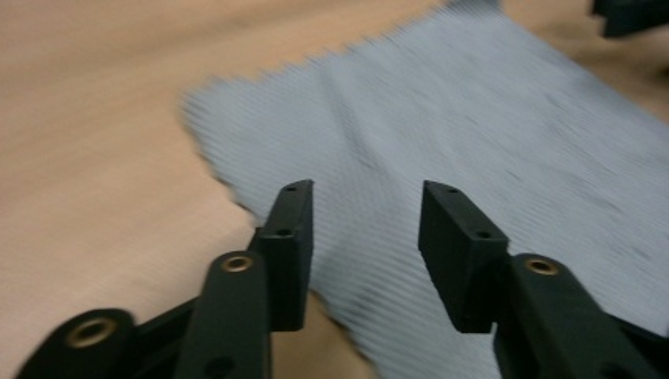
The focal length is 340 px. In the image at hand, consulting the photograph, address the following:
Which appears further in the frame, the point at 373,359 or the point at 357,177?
the point at 357,177

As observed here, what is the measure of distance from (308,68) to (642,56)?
0.891 feet

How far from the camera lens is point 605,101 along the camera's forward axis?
221 mm

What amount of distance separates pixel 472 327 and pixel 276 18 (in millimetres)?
192

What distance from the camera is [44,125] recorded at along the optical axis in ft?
0.440

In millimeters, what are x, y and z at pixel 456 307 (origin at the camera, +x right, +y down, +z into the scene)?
(27, 26, 76)

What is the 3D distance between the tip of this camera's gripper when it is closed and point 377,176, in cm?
4.1

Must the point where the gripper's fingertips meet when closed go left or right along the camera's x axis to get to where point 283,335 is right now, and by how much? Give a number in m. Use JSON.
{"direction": "left", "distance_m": 0.027}

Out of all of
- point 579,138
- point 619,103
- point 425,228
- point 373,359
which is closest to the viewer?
point 425,228

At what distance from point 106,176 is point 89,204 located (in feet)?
0.041

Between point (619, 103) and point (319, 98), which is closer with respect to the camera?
point (319, 98)

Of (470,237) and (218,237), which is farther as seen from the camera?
(218,237)

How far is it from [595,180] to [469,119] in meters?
0.073

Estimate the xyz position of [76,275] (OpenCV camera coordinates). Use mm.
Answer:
(-83, 27, 108)

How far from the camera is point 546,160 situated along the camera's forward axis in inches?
7.05

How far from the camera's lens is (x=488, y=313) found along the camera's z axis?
0.073 metres

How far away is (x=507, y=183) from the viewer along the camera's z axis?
16.5 cm

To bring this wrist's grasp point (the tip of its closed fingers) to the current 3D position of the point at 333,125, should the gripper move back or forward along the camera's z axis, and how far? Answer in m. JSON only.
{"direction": "forward", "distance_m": 0.048}

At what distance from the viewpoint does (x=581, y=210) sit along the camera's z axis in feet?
0.541

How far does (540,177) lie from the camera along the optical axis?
17.1cm

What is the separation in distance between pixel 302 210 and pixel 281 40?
0.465 feet

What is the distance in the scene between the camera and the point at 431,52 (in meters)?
0.209

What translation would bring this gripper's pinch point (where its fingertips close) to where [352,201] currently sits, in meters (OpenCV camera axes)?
(-0.002, -0.003, 0.028)

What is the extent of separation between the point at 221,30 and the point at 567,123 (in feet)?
0.670

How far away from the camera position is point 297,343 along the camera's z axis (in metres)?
0.112

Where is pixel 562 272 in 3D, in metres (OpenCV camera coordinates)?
(0.043, 0.016, 0.065)

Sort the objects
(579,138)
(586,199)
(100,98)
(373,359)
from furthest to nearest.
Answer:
(579,138) > (586,199) > (100,98) > (373,359)
